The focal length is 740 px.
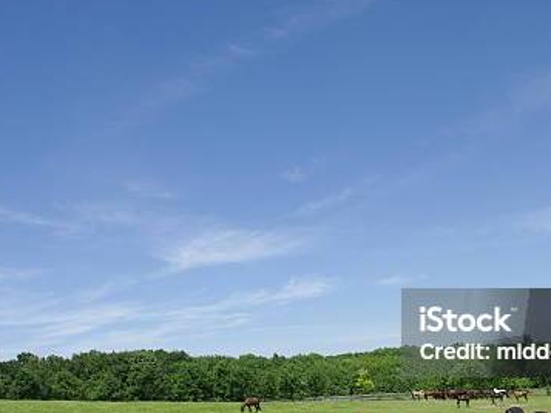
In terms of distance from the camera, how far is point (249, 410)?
2748 inches

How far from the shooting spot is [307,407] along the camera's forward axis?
2975 inches

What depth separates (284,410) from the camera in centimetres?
6992

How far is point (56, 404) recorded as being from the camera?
71.3 meters

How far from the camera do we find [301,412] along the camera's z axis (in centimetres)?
6710

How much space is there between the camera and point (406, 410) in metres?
71.7

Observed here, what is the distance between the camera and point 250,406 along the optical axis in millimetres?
72538

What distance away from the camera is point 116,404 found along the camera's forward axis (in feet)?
246
